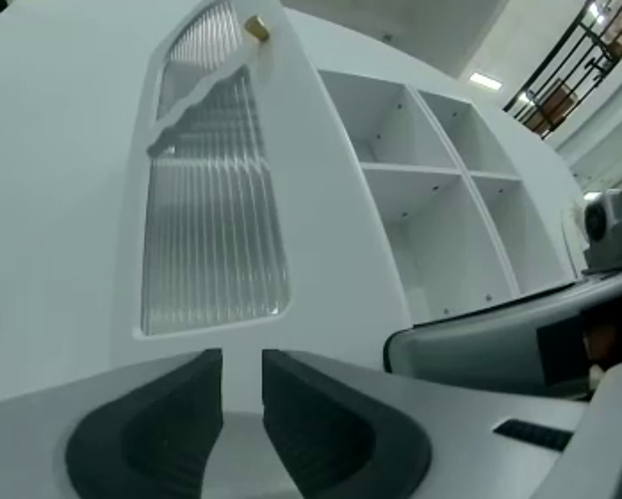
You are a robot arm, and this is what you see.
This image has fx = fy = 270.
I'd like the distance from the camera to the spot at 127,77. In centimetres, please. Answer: Roughly 69.3 centimetres.
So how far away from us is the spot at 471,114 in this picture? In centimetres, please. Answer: Approximately 81.3 centimetres.
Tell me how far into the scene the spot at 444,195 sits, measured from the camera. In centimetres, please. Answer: Looks like 64.8 centimetres.
